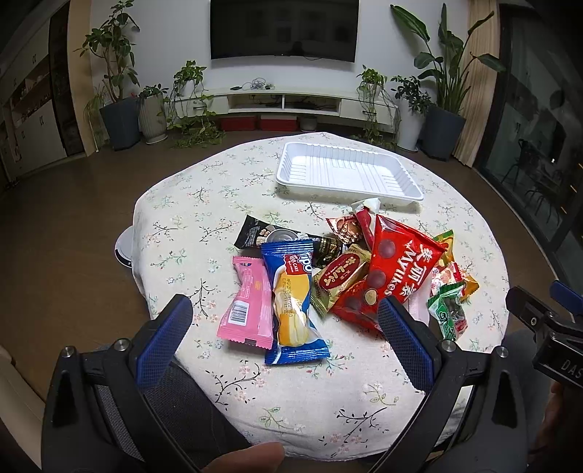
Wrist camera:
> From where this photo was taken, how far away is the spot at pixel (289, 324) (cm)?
20.3cm
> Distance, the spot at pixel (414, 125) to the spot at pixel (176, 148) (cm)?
243.8cm
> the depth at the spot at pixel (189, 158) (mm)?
1632mm
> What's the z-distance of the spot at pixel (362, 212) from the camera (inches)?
13.1in
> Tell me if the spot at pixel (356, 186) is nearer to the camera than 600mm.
Yes
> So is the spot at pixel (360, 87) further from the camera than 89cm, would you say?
Yes
